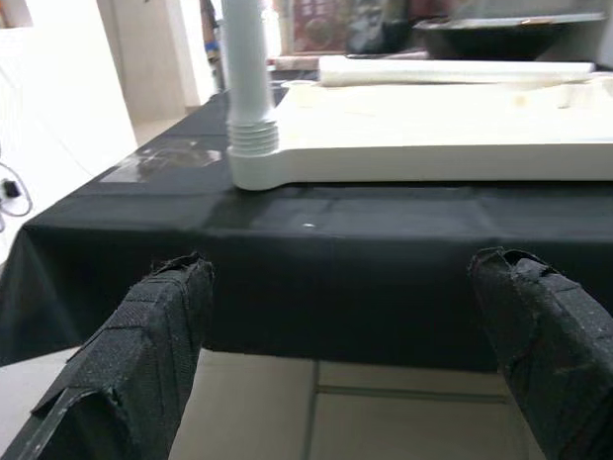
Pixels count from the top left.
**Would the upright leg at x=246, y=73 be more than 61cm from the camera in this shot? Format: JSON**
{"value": false}

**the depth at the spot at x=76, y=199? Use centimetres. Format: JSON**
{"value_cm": 35.0}

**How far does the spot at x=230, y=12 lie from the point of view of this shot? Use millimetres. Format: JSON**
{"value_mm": 276}

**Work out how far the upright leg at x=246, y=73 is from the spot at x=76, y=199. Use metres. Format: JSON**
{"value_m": 0.189}

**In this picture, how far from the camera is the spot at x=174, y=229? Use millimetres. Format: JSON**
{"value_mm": 291}

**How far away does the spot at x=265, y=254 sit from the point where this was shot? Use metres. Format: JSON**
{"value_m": 0.261}

